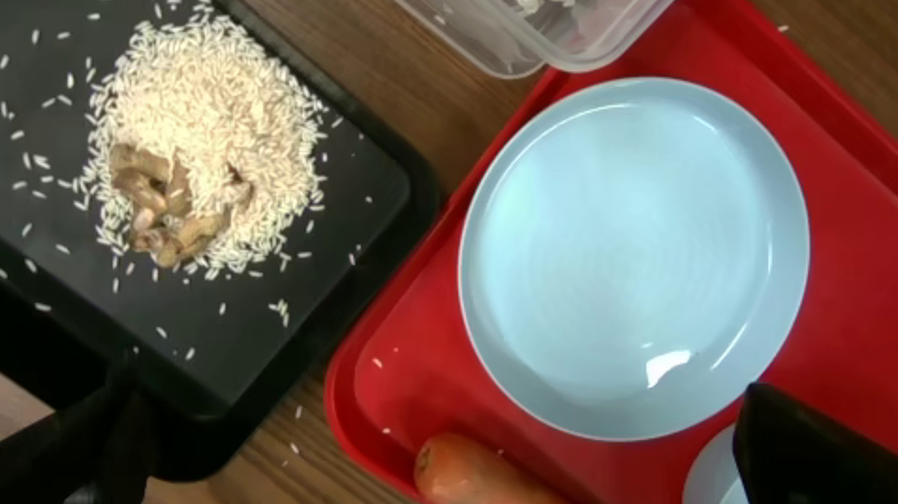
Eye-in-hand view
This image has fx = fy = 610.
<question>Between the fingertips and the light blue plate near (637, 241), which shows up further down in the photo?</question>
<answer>The fingertips</answer>
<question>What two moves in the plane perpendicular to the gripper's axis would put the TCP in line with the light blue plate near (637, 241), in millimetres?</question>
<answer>Right: 103 millimeters, down: 90 millimeters</answer>
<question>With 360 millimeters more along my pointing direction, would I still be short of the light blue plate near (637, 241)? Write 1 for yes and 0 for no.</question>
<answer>0</answer>
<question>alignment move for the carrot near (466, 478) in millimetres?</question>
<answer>Right: 12 millimeters, down: 178 millimeters</answer>
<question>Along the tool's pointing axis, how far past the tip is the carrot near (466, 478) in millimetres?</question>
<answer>134 millimeters</answer>
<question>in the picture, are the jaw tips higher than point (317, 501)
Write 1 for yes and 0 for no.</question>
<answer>1</answer>
